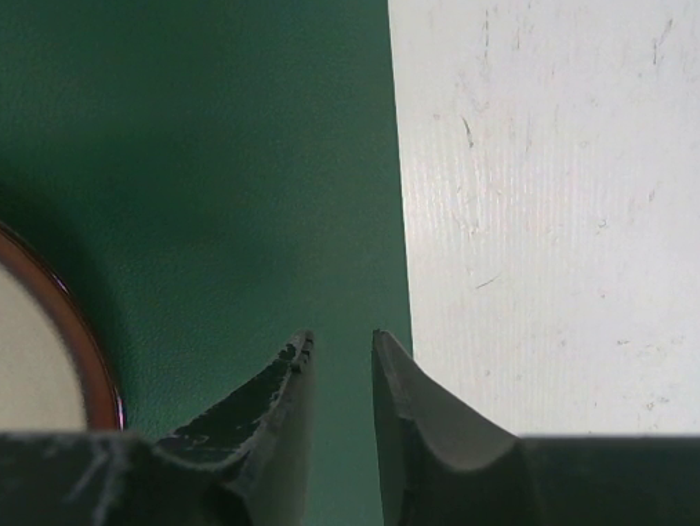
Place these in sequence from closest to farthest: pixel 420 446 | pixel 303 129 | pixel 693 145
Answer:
pixel 420 446, pixel 303 129, pixel 693 145

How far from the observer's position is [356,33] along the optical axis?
21.2cm

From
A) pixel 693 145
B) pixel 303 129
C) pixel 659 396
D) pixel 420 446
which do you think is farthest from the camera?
pixel 659 396

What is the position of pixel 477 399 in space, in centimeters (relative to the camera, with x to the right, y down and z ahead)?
(6.2, 6.7, 26.3)

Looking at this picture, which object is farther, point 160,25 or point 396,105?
point 396,105

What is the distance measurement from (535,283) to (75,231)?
201 mm

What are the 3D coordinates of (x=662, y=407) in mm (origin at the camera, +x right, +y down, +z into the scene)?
(176, 82, 298)

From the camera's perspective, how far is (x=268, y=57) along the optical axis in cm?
20.4

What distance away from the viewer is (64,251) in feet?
0.65

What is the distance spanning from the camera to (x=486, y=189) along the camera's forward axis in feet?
0.79

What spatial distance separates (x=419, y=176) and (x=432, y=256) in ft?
0.12

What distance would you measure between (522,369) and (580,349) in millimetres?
34

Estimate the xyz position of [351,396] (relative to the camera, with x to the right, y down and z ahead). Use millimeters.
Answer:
(1, 61, 242)

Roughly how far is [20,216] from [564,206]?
22.8 centimetres

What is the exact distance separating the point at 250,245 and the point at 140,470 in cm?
18.4

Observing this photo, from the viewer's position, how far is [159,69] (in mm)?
194

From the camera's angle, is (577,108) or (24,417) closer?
(24,417)

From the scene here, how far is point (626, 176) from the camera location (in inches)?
10.25

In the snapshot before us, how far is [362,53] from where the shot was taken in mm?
214

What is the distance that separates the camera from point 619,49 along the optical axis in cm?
24.6

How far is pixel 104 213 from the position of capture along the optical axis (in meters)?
0.20

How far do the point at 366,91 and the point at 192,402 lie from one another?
146mm

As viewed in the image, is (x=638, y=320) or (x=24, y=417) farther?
(x=638, y=320)
